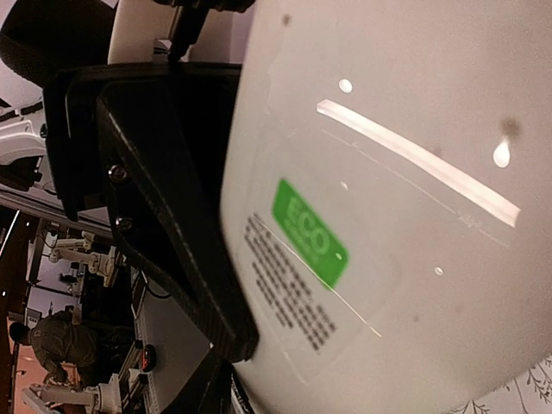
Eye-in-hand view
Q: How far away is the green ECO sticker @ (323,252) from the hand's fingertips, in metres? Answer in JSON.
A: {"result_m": 0.073}
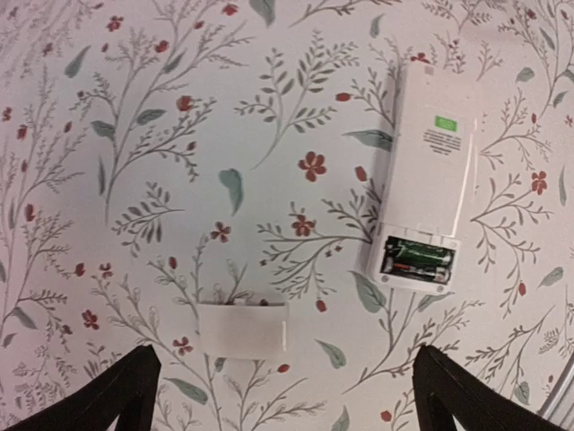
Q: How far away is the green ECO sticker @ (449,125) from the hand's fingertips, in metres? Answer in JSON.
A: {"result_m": 0.155}
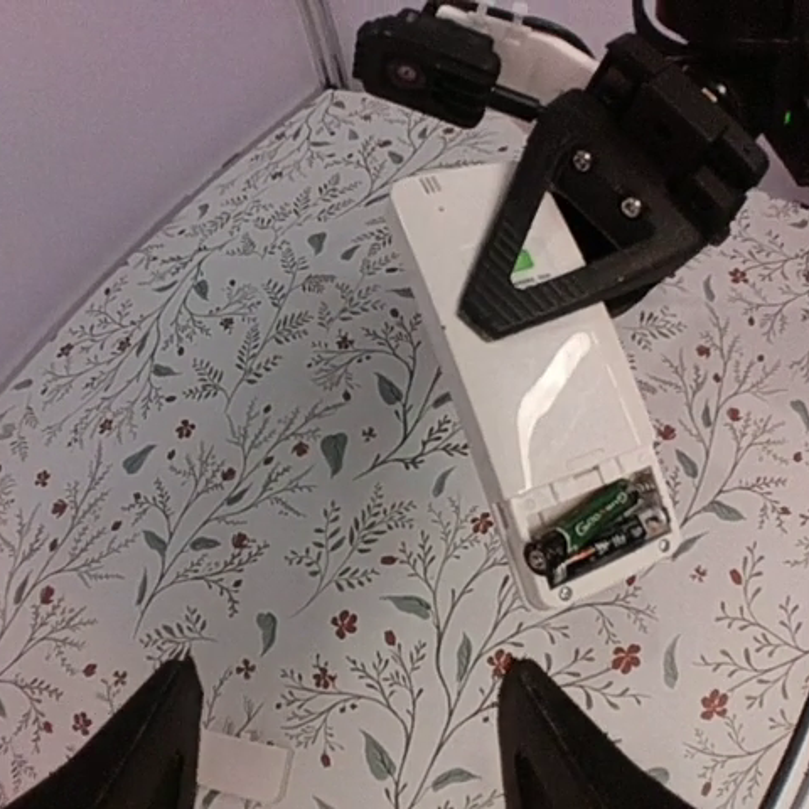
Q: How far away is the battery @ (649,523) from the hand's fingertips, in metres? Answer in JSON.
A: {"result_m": 0.107}
